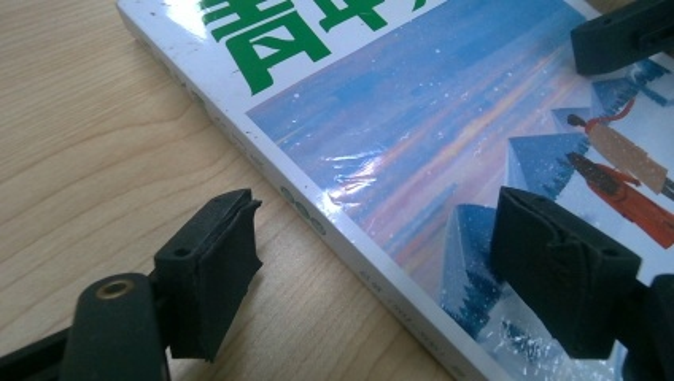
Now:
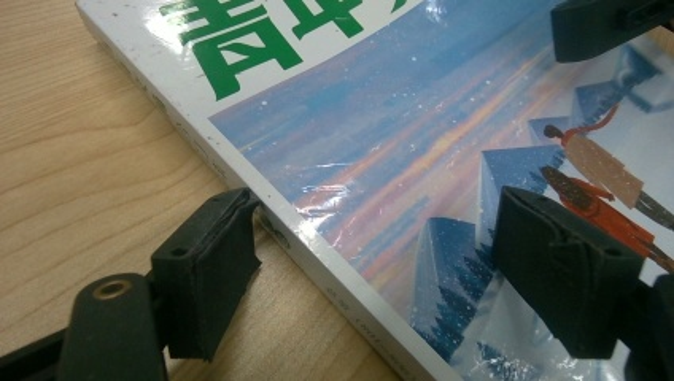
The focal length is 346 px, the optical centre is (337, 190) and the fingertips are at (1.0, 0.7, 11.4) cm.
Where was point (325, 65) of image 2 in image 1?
[352, 56]
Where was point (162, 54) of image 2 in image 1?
[199, 51]
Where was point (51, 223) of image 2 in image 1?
[111, 212]
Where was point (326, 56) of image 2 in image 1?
[353, 48]
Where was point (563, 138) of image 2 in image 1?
[586, 127]
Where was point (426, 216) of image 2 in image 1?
[454, 203]
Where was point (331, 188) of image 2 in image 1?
[363, 177]
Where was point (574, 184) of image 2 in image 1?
[600, 170]
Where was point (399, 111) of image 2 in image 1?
[426, 100]
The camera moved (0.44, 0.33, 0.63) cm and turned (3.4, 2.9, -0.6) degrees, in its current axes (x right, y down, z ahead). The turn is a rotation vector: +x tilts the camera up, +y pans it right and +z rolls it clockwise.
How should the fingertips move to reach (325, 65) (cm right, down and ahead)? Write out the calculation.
In image 1: (352, 56)
Lens distortion: small, but the point shifts too little to triangulate reliably
Depth by eye ≈ 13.0 cm
Right of the camera = (x - centre x) * depth / focal length = (325 - 337) * 13.0 / 346 = -0.5 cm
Down from the camera = (y - centre y) * depth / focal length = (65 - 190) * 13.0 / 346 = -4.7 cm
Offset = (right, down, depth) - fingertips = (-0.5, -4.7, 13.0) - (1.0, 0.7, 11.4) = (-1.5, -5.4, 1.6) cm
Between the fingers? no
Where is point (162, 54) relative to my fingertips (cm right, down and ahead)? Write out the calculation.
In image 1: (199, 51)
Lens distortion: small
Corrected for the turn = (199, 51) rotated by (-3.4, -2.9, 0.6) degrees = (183, 70)
Shift in x = 183 - 162 = 21 px
Pixels from centre = 183 - 337 = -154 px
Depth = (focal length * move right - pixels from centre * move ahead) / shift = (346 * 0.44 - (-154) * 0.63) / 21 = (152.24 - (-97.02)) / 21 = 249.26 / 21 = 11.9 cm
Right of the camera = (x - centre x) * depth / focal length = (162 - 337) * 11.9 / 346 = -6.0 cm
Down from the camera = (y - centre y) * depth / focal length = (54 - 190) * 11.9 / 346 = -4.7 cm
Offset = (right, down, depth) - fingertips = (-6.0, -4.7, 11.9) - (1.0, 0.7, 11.4) = (-7.0, -5.4, 0.5) cm
Between the fingers? no
